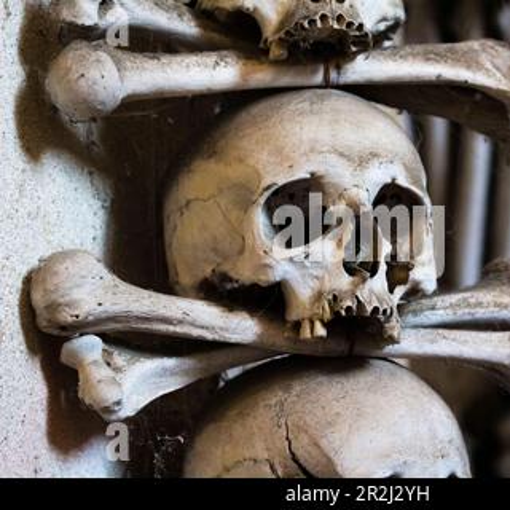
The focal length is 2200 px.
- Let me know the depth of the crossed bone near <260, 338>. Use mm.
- 1294 mm
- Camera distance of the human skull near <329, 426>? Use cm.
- 126.1 cm
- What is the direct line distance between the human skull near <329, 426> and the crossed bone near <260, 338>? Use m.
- 0.072 m
